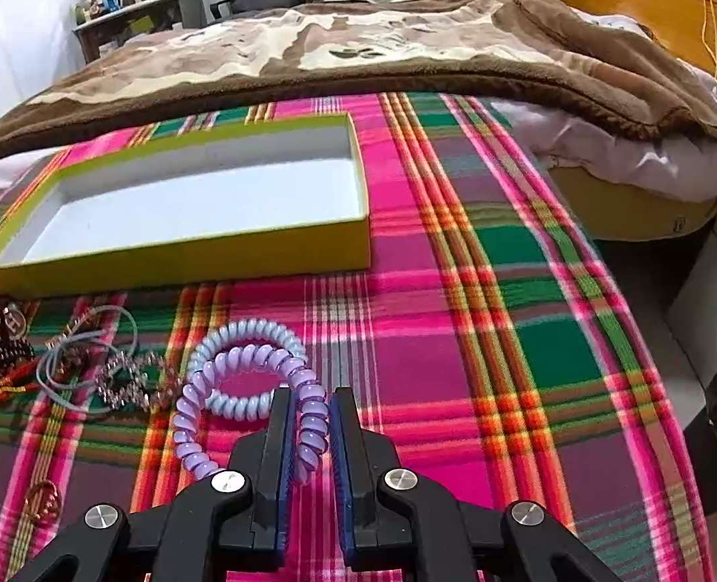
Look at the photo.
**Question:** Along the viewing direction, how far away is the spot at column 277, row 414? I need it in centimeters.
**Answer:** Looks like 10.2cm.

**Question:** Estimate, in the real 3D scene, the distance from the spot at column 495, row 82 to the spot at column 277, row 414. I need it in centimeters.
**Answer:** I get 56.9cm.

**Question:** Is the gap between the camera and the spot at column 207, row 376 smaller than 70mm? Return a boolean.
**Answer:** false

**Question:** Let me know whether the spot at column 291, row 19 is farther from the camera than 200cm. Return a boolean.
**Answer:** false

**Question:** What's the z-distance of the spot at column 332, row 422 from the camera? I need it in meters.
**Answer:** 0.101m or so.

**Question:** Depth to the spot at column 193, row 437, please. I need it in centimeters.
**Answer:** 11.5cm from the camera.

